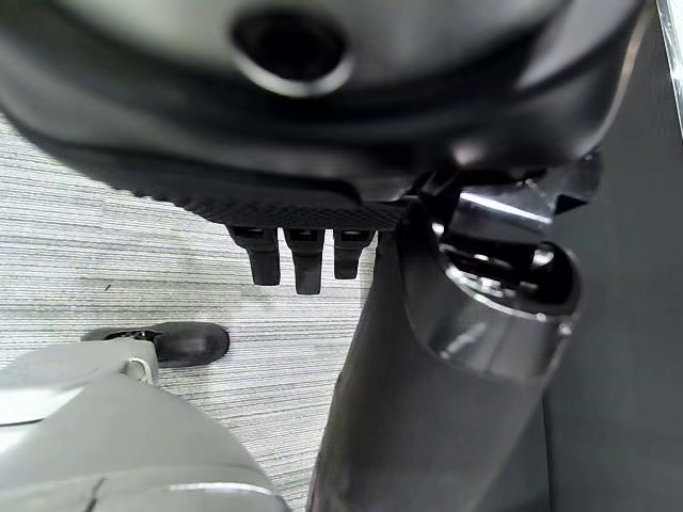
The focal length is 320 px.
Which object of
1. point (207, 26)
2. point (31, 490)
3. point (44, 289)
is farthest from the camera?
point (44, 289)

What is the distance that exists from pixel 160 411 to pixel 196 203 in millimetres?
116

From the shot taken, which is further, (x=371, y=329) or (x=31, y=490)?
(x=31, y=490)

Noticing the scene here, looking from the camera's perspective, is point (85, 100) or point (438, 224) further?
point (438, 224)

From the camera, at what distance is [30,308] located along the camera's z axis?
18.63 inches

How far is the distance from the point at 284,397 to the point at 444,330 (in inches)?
24.65

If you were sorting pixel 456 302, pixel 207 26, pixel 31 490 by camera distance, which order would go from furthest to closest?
pixel 31 490 → pixel 456 302 → pixel 207 26

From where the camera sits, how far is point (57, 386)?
0.221 metres

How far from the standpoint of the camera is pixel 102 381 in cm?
21.2

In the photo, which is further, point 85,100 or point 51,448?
point 51,448

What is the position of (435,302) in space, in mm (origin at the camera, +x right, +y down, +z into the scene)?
(17, 7, 68)

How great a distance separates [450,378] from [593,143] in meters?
0.052

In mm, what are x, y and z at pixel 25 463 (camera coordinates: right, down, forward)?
(-117, 69, 111)

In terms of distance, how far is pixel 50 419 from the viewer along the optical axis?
0.152 meters

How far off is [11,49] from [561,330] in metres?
0.097

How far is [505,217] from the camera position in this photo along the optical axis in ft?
0.212

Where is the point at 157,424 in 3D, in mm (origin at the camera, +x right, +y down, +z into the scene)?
(-80, 62, 130)

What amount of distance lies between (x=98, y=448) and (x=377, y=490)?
106 millimetres

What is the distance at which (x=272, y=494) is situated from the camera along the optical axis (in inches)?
5.06

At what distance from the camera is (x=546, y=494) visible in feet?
2.212

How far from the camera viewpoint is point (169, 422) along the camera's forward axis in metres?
0.129

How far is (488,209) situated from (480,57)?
0.091ft

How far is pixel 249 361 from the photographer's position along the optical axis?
600 mm
